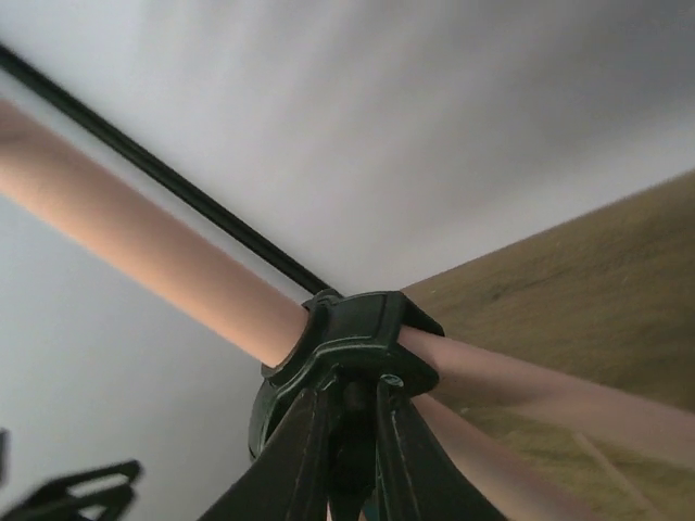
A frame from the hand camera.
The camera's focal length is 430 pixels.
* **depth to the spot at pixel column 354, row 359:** 0.097 m
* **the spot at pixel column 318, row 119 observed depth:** 0.573 m
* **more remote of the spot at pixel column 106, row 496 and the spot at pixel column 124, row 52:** The spot at pixel column 124, row 52
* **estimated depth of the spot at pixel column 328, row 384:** 0.097 m
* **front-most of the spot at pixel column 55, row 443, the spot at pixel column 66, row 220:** The spot at pixel column 66, row 220
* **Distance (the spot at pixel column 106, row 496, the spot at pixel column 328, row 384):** 0.285 m
